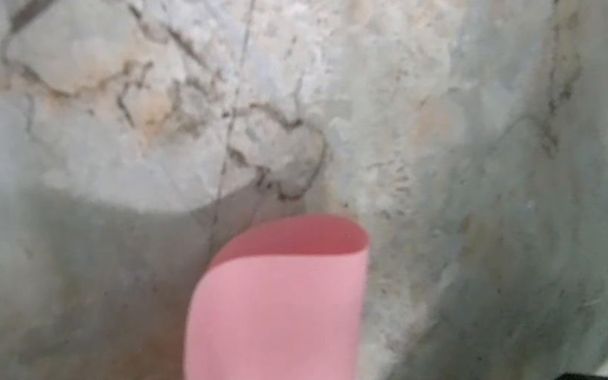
Input: how far is it pixel 444,270 to pixel 34,69
[cm] Roughly is fine. Digits only.
Output: 10
Input: does the camera sit more than 10 centimetres from pixel 511,375
Return a boolean.
Output: True
Input: Seen from the camera, which is farther off, pixel 148,354 or pixel 459,198?
Output: pixel 459,198
Input: Depth check: is pixel 34,69 in front of pixel 444,270 from the camera's point of view? Return a boolean.
Output: True
